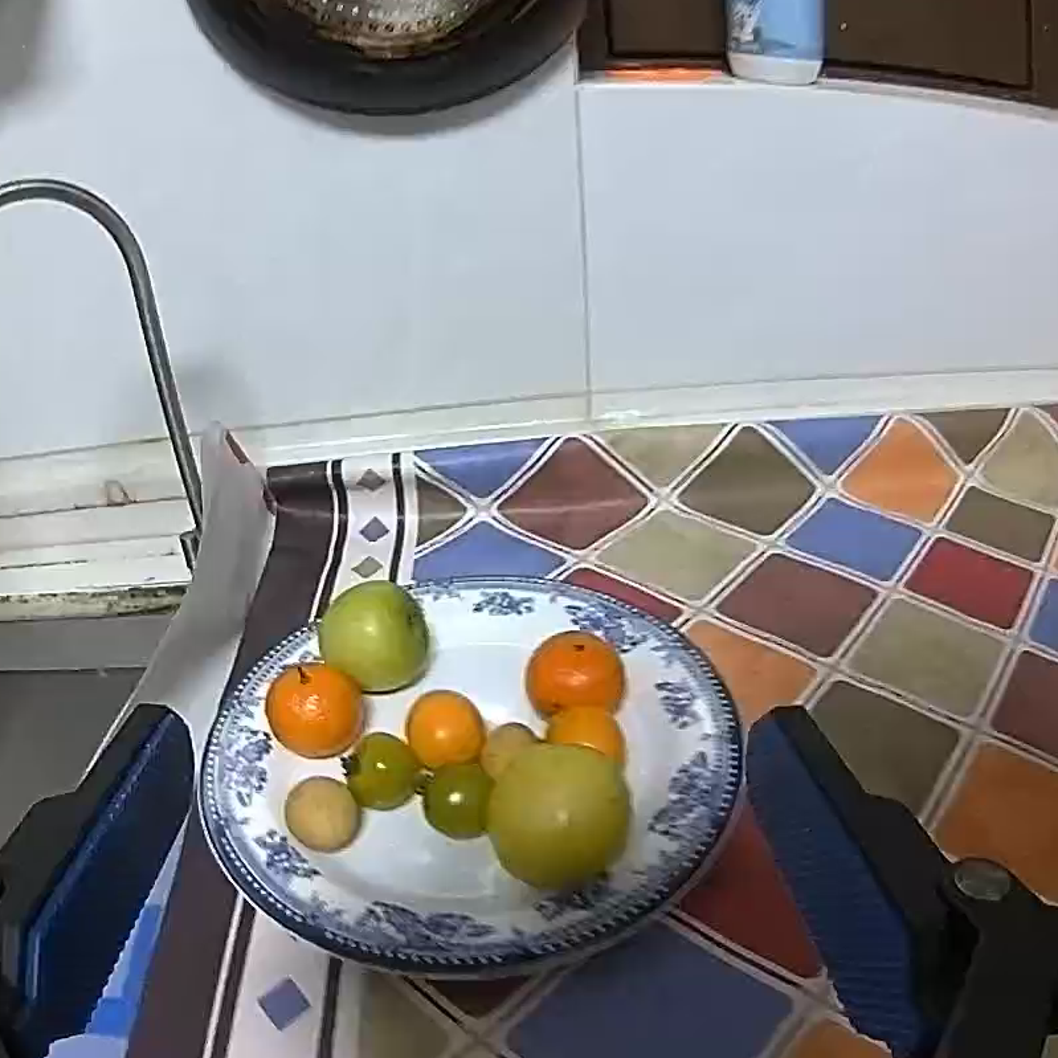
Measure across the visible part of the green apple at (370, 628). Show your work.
Actual size ≈ 5.1 cm
Edges: (334, 599), (424, 672)
Apparent size = √((424 - 334)² + (672 - 599)²) = 116 px
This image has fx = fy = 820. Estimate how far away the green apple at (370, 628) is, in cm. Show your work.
Distance from the camera = focal length · actual size / apparent size = 820 · 5.1 / 116 = 36.1 cm
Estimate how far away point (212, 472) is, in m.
0.41
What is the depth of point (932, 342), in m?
0.48
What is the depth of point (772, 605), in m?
0.39
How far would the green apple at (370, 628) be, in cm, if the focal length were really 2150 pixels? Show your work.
Distance from the camera = focal length · actual size / apparent size = 2150 · 5.1 / 116 = 94.5 cm
